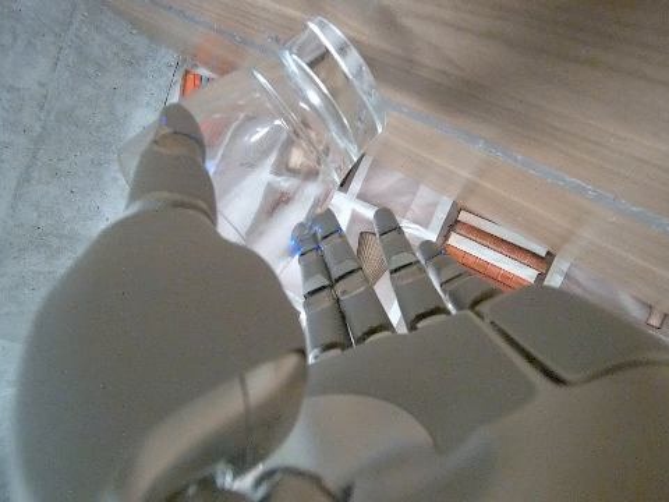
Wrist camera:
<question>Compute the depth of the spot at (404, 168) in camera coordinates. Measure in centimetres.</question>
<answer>about 45.4 centimetres</answer>
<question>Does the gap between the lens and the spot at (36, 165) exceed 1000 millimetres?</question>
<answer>no</answer>
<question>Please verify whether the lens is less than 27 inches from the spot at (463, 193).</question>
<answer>yes</answer>
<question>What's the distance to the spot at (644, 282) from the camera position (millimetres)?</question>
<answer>about 298 millimetres</answer>
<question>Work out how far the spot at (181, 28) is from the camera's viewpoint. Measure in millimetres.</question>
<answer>about 442 millimetres</answer>
